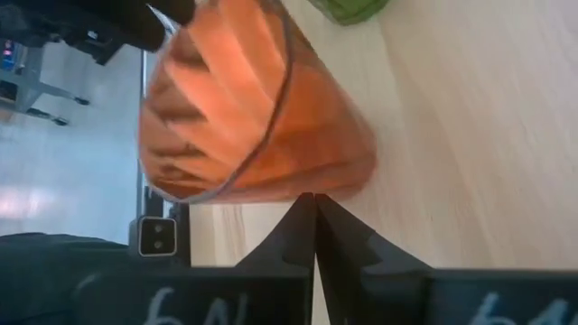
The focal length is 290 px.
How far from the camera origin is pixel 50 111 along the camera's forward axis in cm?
359.6

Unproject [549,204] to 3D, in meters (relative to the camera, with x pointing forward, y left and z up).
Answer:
(0.158, -0.142, -0.024)

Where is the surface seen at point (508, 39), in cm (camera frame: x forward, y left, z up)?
(18.6, -14.1, 7.8)

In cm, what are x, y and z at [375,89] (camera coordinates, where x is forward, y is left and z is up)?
(23.5, -6.9, 5.8)

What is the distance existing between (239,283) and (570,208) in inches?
7.65

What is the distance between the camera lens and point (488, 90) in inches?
7.35

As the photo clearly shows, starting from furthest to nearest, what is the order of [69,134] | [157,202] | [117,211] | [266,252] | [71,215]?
[69,134]
[71,215]
[117,211]
[157,202]
[266,252]

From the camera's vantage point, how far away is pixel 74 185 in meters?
2.812

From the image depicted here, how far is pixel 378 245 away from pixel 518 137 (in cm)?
16.1

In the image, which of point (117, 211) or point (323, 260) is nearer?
point (323, 260)

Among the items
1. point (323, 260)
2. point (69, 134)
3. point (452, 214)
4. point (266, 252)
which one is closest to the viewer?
point (266, 252)

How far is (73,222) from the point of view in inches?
104.74

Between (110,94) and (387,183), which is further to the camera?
(110,94)

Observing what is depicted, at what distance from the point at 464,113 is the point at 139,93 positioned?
105.65 inches

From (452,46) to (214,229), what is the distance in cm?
27.7

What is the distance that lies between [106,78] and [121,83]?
0.372 meters

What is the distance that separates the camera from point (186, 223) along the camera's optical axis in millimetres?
358

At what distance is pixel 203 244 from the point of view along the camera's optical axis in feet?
1.072

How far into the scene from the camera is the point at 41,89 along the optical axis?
307.1cm

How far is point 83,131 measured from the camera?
295.5 cm

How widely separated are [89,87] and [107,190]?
1.384 meters

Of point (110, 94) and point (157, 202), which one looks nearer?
point (157, 202)

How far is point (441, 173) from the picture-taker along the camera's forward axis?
19.4cm
